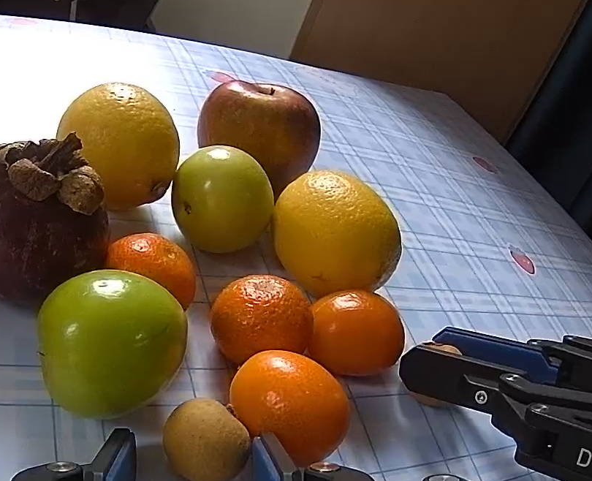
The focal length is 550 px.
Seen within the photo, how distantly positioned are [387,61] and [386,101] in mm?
137

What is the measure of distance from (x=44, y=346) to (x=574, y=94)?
2.256 feet

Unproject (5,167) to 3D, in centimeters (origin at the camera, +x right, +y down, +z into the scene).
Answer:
(-9.3, -2.6, 15.9)

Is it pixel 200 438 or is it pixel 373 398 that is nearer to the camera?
pixel 200 438

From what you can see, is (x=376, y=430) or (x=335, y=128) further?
(x=335, y=128)

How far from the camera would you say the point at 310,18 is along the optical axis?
0.666 m

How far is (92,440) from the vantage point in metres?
0.152

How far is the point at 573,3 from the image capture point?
59.9cm

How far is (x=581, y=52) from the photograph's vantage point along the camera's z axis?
1.967ft

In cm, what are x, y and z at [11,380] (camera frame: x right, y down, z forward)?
(-9.2, 4.5, 15.7)

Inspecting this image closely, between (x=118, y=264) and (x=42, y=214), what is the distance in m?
0.035

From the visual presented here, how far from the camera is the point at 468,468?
0.206m

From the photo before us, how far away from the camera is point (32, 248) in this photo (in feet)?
0.521

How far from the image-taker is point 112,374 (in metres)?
0.141

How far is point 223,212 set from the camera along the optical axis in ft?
0.764

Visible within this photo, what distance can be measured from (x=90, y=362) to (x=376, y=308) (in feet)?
0.374

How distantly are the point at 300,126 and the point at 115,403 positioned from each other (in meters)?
0.178

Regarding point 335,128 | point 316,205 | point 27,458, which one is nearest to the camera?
point 27,458

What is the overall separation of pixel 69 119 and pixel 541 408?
21.7 cm

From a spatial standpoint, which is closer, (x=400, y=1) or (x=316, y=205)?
(x=316, y=205)

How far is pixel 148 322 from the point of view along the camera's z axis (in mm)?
148

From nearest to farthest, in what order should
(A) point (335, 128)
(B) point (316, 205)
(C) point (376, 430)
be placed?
(C) point (376, 430)
(B) point (316, 205)
(A) point (335, 128)

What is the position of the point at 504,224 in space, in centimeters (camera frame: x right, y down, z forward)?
(17.9, -1.8, 44.5)
